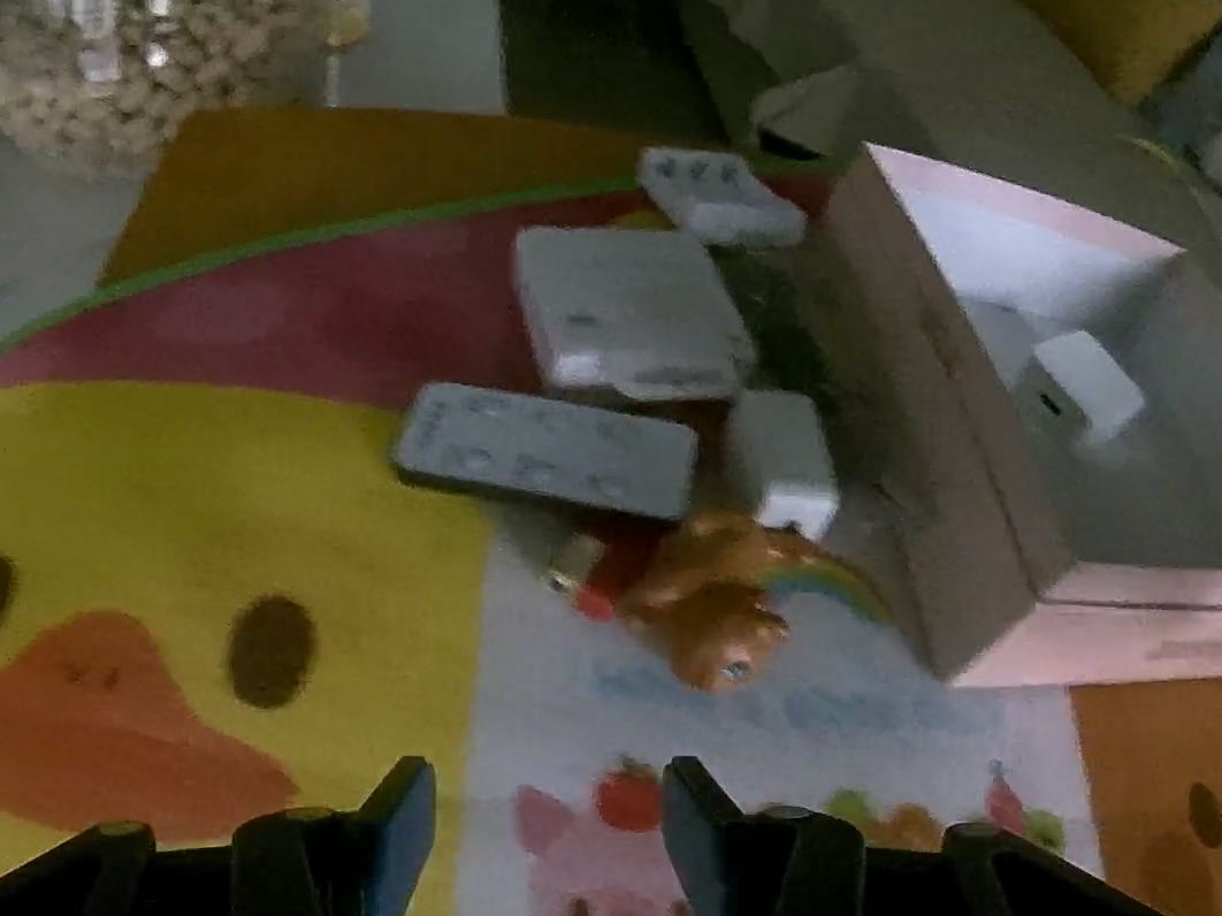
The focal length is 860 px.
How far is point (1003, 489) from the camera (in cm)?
21.1
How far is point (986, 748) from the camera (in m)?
0.230
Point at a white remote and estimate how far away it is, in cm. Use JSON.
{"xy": [463, 439], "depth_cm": 24.4}
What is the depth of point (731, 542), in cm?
21.9
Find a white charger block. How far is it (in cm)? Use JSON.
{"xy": [776, 459], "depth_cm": 23.3}
